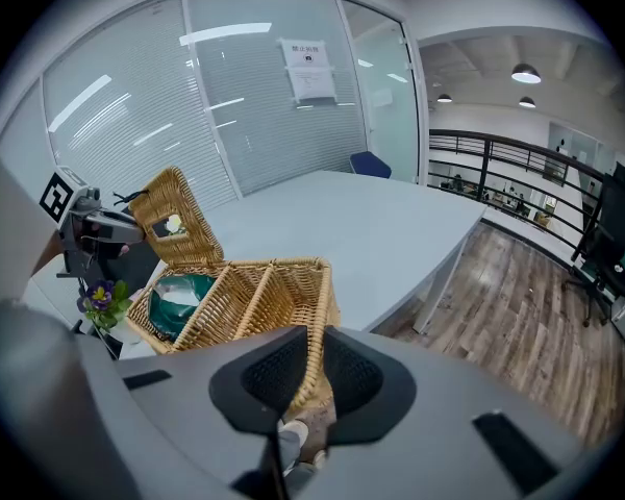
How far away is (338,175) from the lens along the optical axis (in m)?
0.81

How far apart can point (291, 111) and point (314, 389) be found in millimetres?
1225

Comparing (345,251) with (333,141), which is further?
(333,141)

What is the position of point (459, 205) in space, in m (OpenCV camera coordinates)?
(0.408, -0.124, 0.332)

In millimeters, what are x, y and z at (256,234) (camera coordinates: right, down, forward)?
(-160, -44, 439)

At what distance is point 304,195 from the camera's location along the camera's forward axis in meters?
0.63

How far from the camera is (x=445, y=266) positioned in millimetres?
441

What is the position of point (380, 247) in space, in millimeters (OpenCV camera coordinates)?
(127, -5, 278)

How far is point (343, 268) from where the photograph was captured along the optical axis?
26.0cm

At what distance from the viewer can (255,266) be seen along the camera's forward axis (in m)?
0.17

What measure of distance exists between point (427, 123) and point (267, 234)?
2.23 m

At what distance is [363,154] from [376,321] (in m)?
1.22

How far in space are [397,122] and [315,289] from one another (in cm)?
192.1

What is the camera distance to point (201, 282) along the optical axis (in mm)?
190

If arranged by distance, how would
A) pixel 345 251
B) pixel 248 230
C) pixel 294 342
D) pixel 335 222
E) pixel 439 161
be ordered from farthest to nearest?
pixel 439 161, pixel 248 230, pixel 335 222, pixel 345 251, pixel 294 342

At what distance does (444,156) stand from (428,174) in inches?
12.49

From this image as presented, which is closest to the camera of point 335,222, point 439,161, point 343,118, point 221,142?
point 335,222

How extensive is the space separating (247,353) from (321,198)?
0.55 m

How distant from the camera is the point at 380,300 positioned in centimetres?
19.5

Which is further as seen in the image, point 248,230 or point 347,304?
point 248,230

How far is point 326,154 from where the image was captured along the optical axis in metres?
1.05

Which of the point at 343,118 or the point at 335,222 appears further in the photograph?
the point at 343,118

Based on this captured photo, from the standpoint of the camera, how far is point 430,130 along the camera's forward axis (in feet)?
4.52
